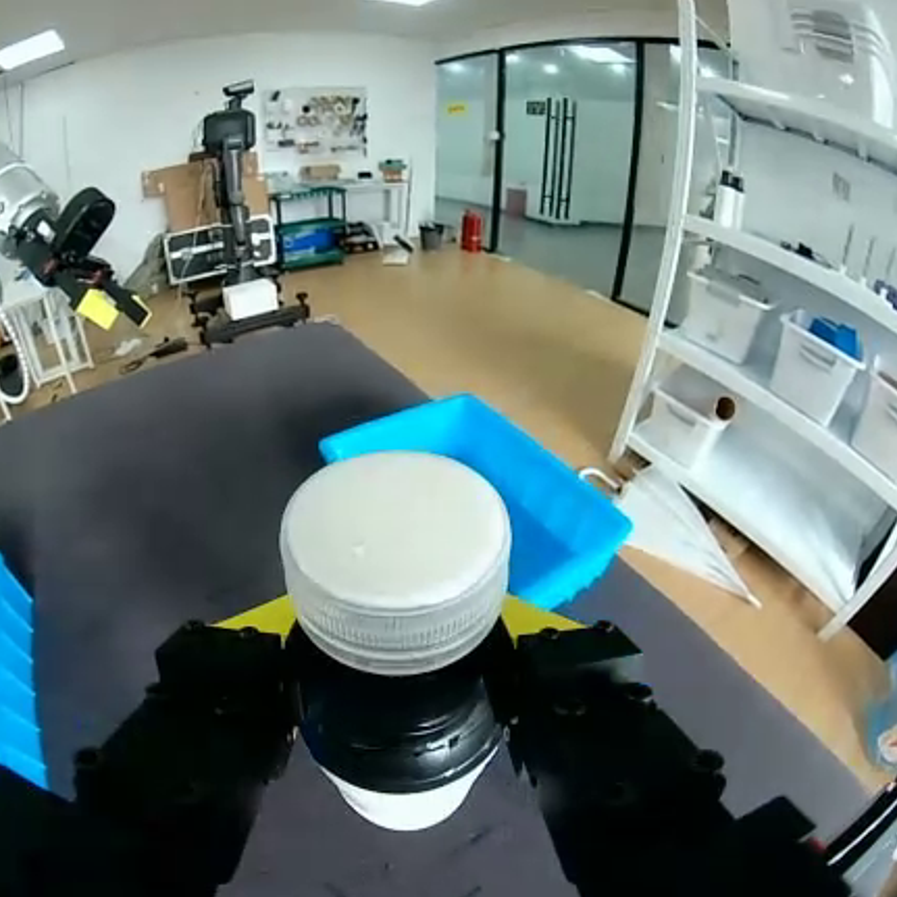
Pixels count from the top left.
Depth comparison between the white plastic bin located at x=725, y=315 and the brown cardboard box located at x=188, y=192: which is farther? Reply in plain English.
I'd go with the brown cardboard box.
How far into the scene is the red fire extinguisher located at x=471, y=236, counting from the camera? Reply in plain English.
Approximately 167.6 inches.
